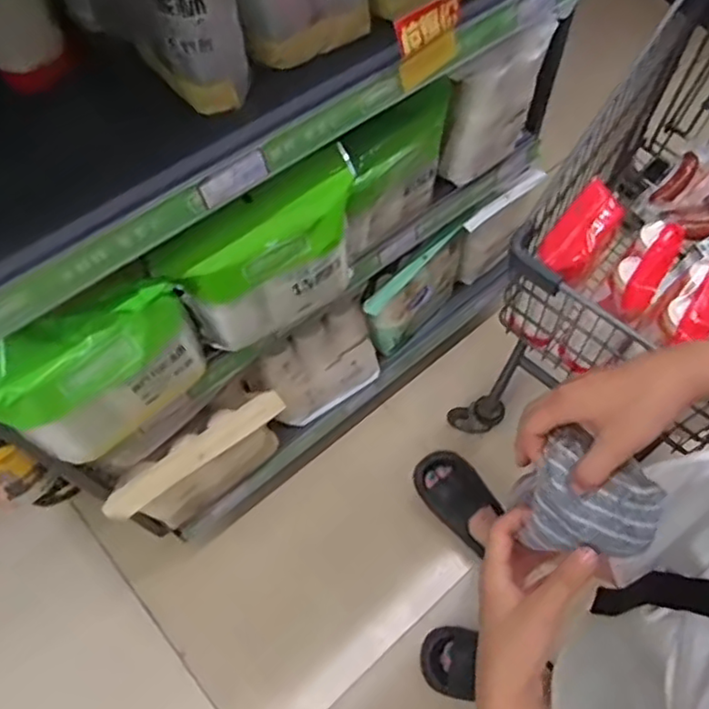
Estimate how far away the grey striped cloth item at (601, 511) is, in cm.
44.0
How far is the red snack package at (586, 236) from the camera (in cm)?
86.3
